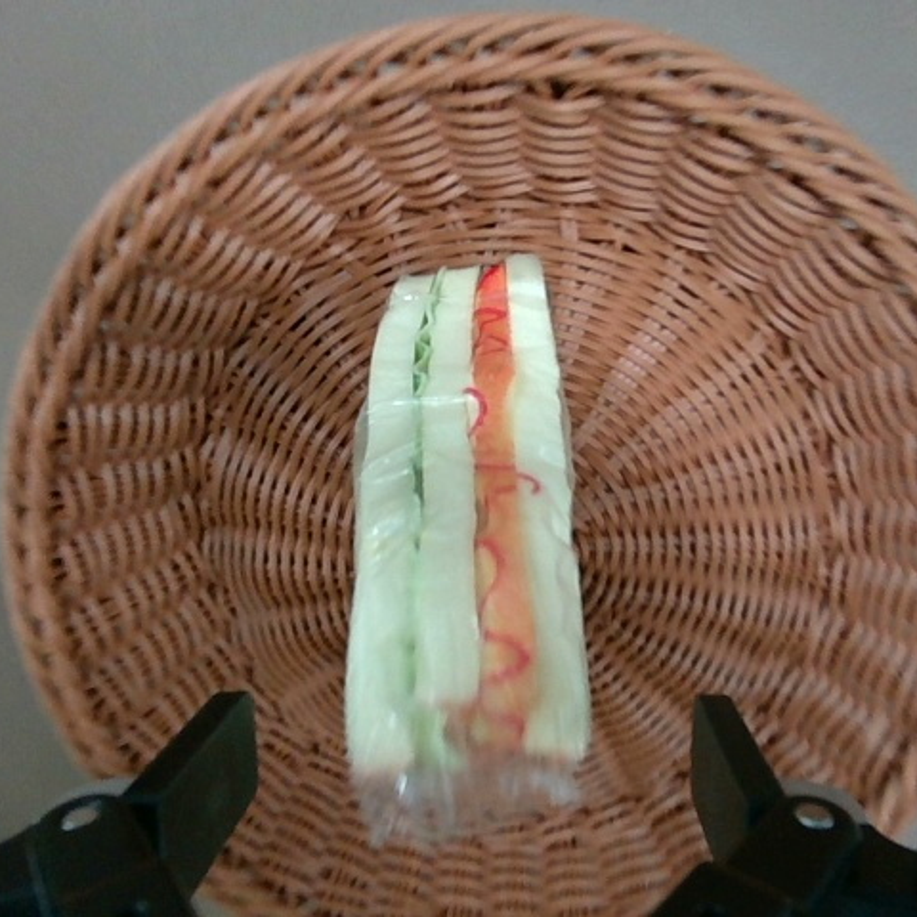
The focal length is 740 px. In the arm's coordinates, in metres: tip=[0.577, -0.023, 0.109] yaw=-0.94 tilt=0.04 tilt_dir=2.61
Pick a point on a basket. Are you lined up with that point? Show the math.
Basket: pixel (837, 383)
Spot straight below the gripper: (479, 705)
Offset right in the image ≈ 0.106 m
Offset up in the image ≈ 0.064 m
Image right, in the arm's axes = (cos(yaw), sin(yaw)) = (cos(-0.94), sin(-0.94)) = (0.590, -0.808)
Image up, in the arm's axes = (-sin(yaw), cos(yaw)) = (0.808, 0.590)
Move = offset right × image right + offset up × image up = 0.106 × (0.590, -0.808) + 0.064 × (0.808, 0.590) = (0.114, -0.048) m
New position = tip + move = (0.577, -0.023) + (0.114, -0.048) = (0.691, -0.071) m
Distance to move = √(0.114² + (-0.048)²) = 0.124 m
Lined up (within 0.02 m)? 0.124 ≥ 0.02, so no
